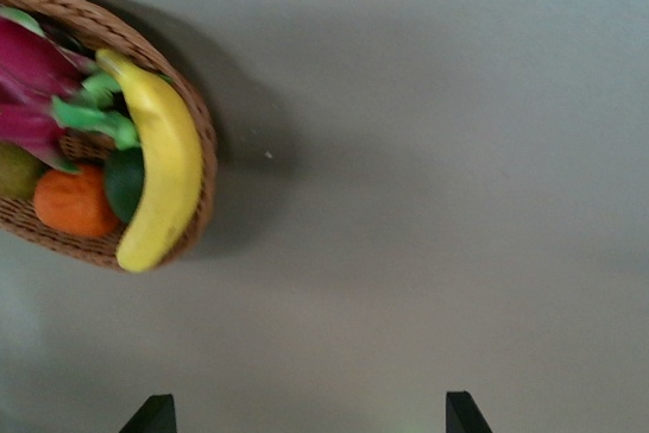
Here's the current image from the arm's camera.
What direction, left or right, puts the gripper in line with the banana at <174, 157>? Left.
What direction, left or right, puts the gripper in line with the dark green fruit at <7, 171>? Left.
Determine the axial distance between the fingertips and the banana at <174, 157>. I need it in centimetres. 18.1 cm.
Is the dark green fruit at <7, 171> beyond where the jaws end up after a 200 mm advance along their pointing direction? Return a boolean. True
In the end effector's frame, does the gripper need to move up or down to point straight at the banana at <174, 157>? Up.
